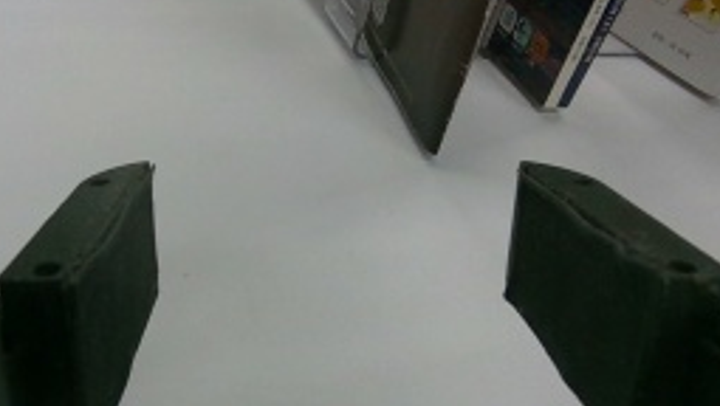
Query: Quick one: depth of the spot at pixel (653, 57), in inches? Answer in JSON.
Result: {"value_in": 15.7}
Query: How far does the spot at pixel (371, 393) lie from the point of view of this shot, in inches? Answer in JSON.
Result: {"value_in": 7.2}
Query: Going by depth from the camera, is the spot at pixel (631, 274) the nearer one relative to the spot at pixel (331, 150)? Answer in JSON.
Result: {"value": true}
